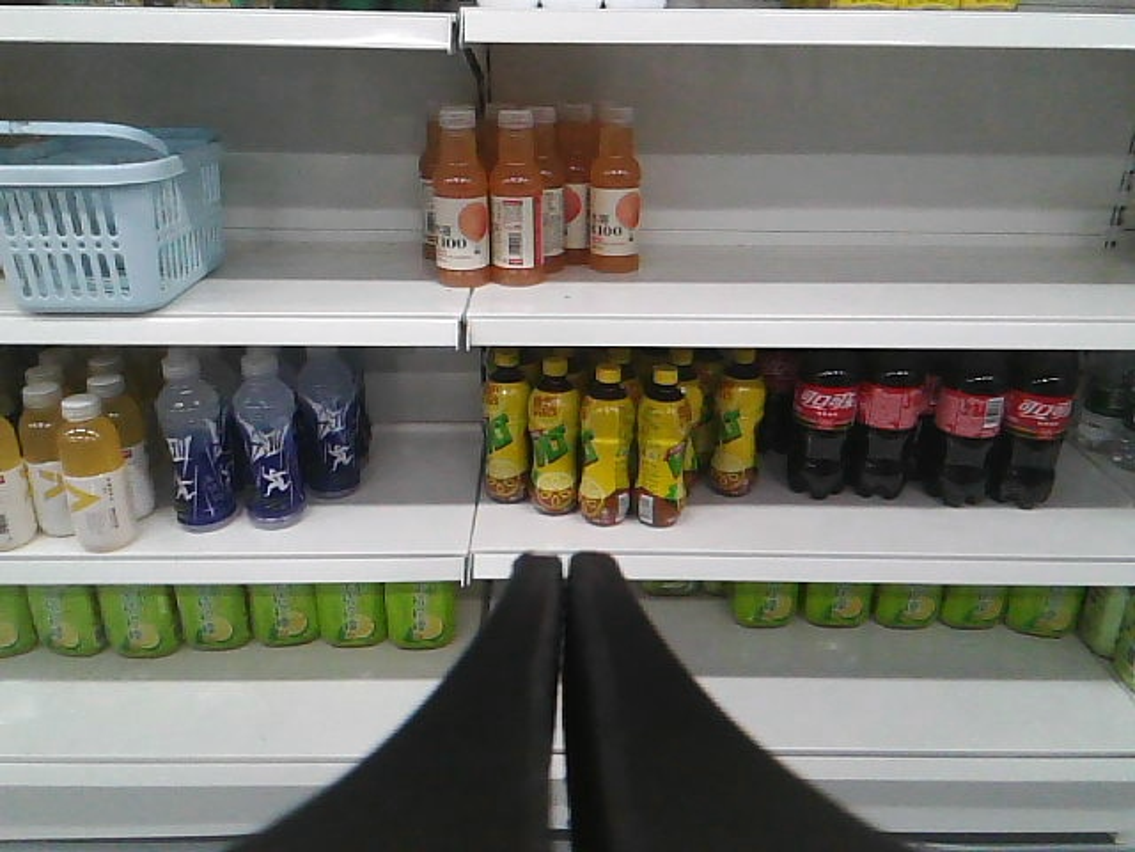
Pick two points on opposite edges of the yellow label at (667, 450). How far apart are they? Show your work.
Actual span ≈ 5.6 cm
Opposite edges: (640, 449), (686, 452)
Apparent span = sqrt((686 - 640)^2 + (452 - 449)^2) = 46 px
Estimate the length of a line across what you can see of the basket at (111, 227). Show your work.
Actual span ≈ 18.8 cm
Opposite edges: (111, 125), (111, 311)
Apparent span = 311 - 125 = 186 px
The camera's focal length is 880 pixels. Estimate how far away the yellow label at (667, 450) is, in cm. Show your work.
Distance = focal length * actual span / apparent span = 880 * 5.6 / 46 = 107.1 cm
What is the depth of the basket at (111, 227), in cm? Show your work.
Distance = focal length * actual span / apparent span = 880 * 18.8 / 186 = 88.9 cm
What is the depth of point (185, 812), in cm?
97.6
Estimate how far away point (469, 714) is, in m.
0.08
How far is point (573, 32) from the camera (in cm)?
81.4
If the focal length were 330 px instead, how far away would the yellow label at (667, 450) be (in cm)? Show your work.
Distance = focal length * actual span / apparent span = 330 * 5.6 / 46 = 40.2 cm
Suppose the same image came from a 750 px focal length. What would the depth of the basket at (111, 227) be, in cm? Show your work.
Distance = focal length * actual span / apparent span = 750 * 18.8 / 186 = 75.8 cm
